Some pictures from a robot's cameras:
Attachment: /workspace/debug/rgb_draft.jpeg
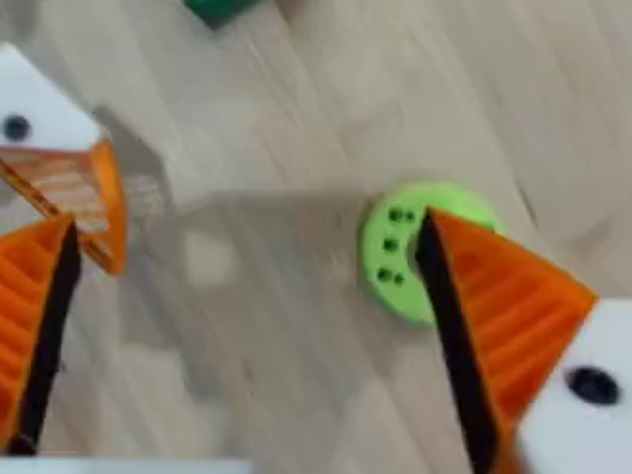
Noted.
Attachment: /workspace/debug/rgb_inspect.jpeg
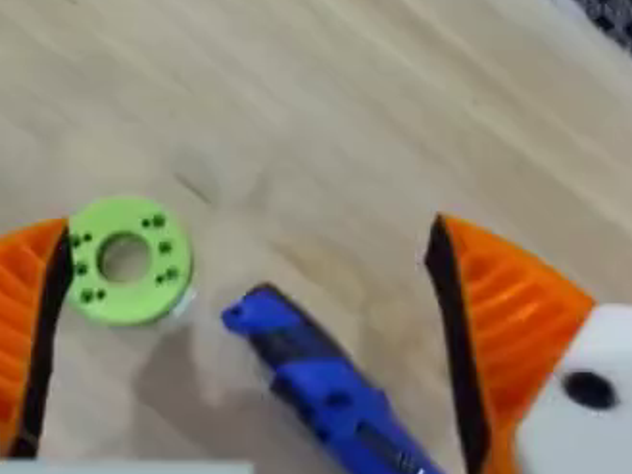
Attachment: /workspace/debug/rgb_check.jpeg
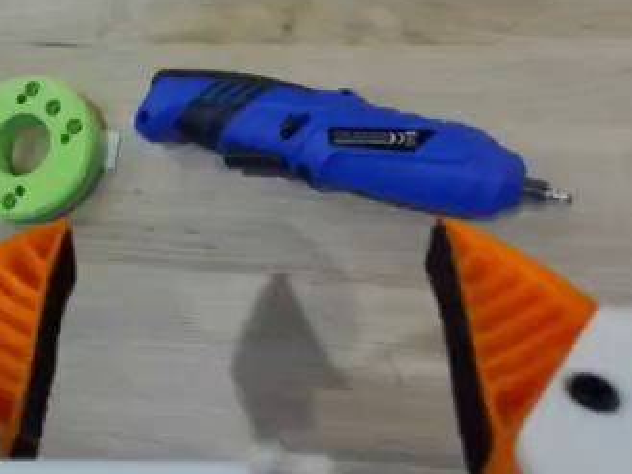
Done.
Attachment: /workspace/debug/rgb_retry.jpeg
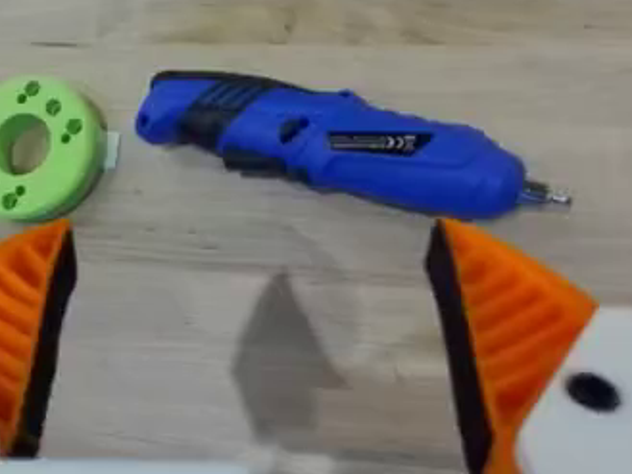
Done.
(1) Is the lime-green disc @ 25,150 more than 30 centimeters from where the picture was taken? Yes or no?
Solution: Yes
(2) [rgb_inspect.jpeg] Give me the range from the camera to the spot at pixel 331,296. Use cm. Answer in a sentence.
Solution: The spot at pixel 331,296 sits about 50.3 centimeters away.
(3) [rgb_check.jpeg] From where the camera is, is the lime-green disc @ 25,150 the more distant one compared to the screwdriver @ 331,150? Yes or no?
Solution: Yes
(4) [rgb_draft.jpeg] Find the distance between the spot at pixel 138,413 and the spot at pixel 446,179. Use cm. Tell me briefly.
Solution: 24.9 centimeters
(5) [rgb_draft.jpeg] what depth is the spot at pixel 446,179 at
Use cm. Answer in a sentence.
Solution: That's 46.4 centimeters.
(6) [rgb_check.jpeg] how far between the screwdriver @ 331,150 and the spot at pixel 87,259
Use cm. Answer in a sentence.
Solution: That's roughly 16.5 centimeters.
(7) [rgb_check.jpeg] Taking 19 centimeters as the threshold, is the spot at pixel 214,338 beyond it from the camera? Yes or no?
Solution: Yes
